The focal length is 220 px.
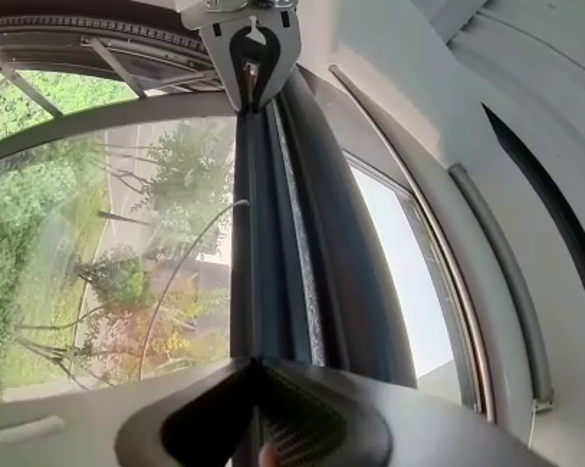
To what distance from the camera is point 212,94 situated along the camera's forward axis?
0.37m

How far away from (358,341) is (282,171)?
0.438 feet

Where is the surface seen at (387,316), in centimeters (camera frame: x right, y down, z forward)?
(6.2, 5.2, 13.3)

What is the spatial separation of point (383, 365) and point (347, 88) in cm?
38.5

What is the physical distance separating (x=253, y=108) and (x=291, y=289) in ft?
0.66

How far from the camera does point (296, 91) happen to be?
0.27 m

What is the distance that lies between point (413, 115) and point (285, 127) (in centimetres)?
47.5

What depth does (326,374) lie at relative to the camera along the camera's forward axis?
0.08 metres

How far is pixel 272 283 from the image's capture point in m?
0.13

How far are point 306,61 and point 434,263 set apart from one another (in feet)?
2.16

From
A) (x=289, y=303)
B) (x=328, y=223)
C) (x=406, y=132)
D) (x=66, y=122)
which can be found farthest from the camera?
(x=406, y=132)

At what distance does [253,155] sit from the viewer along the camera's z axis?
0.18 m

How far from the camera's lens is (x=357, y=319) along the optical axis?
0.420 ft

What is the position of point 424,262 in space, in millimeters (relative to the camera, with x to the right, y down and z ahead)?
(440, 88, 687)

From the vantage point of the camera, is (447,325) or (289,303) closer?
(289,303)

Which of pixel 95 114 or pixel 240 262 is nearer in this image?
pixel 240 262

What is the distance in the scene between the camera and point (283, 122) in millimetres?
223

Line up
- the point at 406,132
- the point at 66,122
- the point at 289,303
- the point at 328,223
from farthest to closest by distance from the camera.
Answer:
the point at 406,132 → the point at 66,122 → the point at 328,223 → the point at 289,303

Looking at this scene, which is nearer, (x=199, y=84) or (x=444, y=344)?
(x=199, y=84)

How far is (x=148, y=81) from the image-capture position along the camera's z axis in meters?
0.33

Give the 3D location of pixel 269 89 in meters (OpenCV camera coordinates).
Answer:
(-0.020, -0.155, 0.216)

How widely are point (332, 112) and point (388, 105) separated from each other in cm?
13.8

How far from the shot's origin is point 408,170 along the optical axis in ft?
0.76
